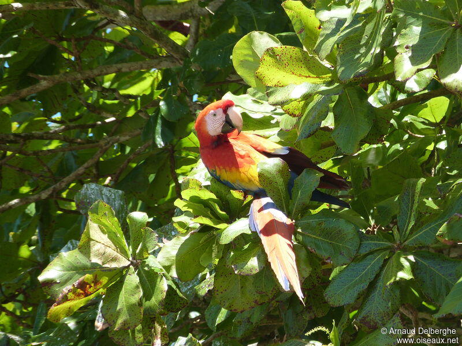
How long is the green leaf near (290,67) in reality? -> 0.19 meters.
For my lab report, what is the width of the green leaf near (290,67)? -> 0.10 meters.
To pick up the scarlet macaw near (243,176), how wide is it across? -> 0.23 meters.
The scarlet macaw near (243,176) — depth? -> 2.27 meters.
Find the distance between the green leaf near (290,67) and the camera. -> 2.02 meters.
What's the spatial distance between the scarlet macaw near (243,176) and the green leaf near (290,67)? -> 0.40 meters.
